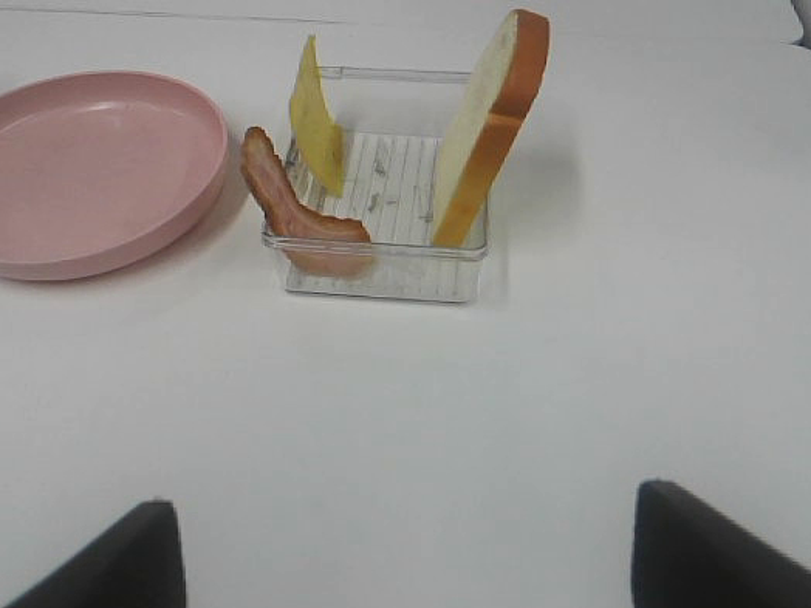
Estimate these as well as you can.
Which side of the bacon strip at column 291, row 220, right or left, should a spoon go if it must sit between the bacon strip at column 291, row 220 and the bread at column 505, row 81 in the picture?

right

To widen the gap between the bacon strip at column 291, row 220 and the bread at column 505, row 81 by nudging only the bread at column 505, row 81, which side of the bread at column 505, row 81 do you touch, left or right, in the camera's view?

left

